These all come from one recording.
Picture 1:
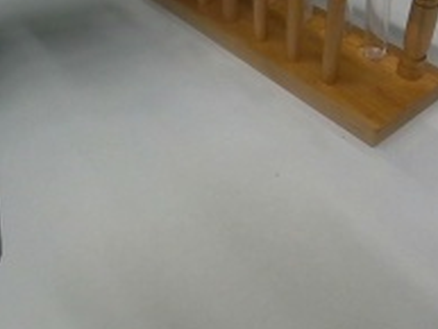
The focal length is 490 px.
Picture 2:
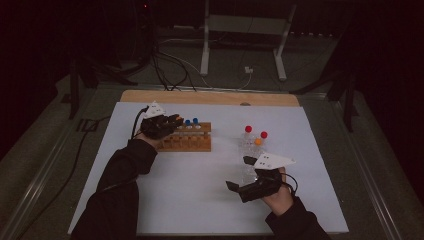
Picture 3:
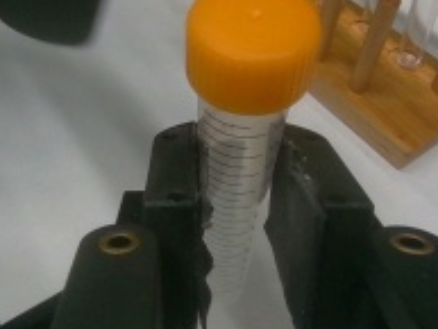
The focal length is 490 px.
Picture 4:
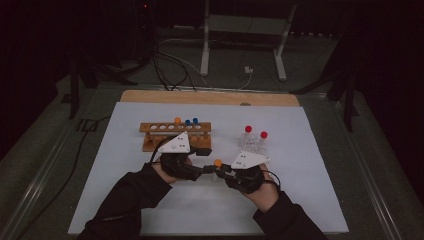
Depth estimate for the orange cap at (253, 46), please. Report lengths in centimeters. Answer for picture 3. In camera coordinates, the orange cap at (253, 46) has a depth of 6.1 cm.
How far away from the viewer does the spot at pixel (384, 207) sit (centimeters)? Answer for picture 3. The spot at pixel (384, 207) lies at roughly 24.1 cm from the camera.
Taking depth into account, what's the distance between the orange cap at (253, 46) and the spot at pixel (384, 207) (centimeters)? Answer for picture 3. The distance of the orange cap at (253, 46) from the spot at pixel (384, 207) is about 19.8 cm.
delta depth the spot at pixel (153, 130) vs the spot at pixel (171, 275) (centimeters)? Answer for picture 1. The extra depth of the spot at pixel (153, 130) over the spot at pixel (171, 275) is 6.5 cm.
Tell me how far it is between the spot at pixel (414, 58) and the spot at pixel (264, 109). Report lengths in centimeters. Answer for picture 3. The real-world distance between the spot at pixel (414, 58) and the spot at pixel (264, 109) is approximately 23.7 cm.
